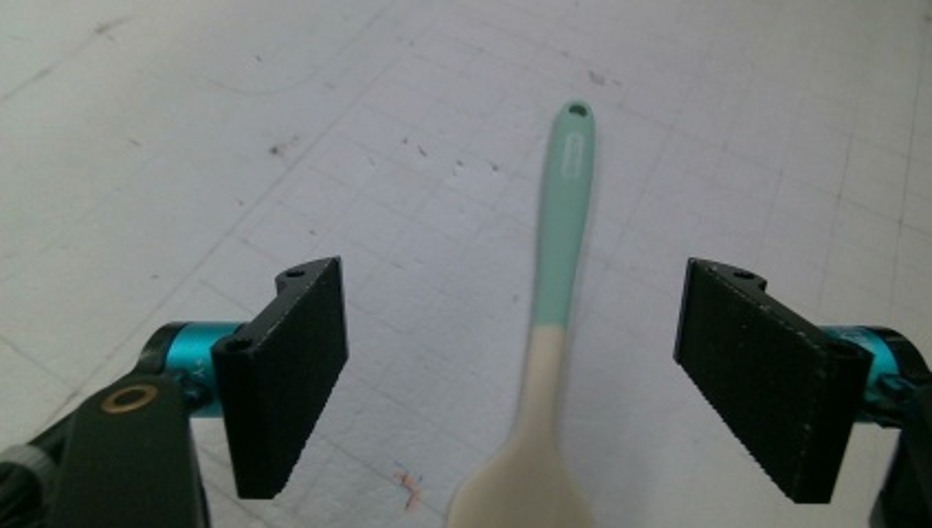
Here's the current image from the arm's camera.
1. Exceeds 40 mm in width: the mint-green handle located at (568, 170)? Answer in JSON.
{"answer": false}
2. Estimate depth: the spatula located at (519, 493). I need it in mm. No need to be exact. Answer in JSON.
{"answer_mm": 136}
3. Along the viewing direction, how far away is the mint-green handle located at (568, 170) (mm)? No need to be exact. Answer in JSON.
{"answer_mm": 189}
